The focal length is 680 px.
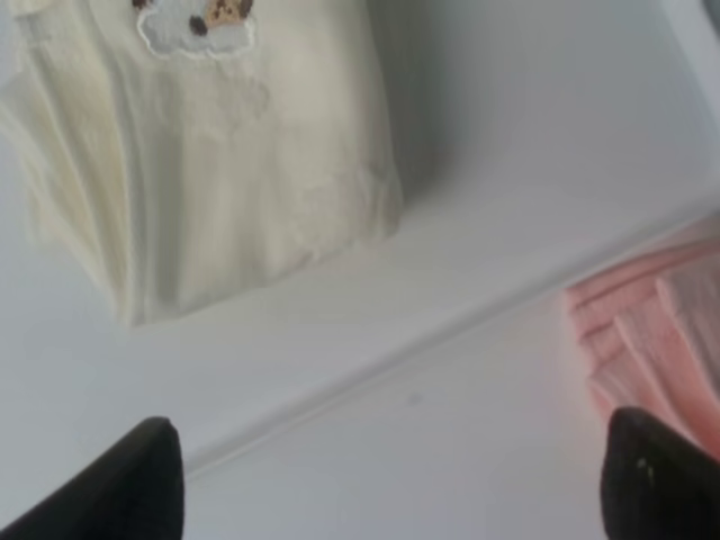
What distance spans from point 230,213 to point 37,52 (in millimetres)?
101

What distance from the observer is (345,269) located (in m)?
0.28

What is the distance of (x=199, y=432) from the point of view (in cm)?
28.0

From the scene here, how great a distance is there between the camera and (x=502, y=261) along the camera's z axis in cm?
28.2

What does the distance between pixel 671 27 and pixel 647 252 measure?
0.304 feet

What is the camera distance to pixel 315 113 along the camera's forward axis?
0.24m

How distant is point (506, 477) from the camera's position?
28.5 centimetres

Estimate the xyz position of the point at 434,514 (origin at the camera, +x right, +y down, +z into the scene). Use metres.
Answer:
(0.032, 0.102, 0.284)

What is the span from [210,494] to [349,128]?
0.16m

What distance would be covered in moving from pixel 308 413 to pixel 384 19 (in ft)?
0.54

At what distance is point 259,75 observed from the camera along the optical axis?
24.3cm

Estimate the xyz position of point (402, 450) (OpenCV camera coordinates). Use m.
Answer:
(0.018, 0.075, 0.283)

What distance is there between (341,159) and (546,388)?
0.425 ft

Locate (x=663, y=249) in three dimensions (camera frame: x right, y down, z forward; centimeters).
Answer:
(12.6, -0.8, 28.4)

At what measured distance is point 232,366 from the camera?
0.917ft

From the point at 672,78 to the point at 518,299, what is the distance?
0.11 meters

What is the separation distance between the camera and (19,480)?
27.7 centimetres

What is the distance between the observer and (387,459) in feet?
0.93
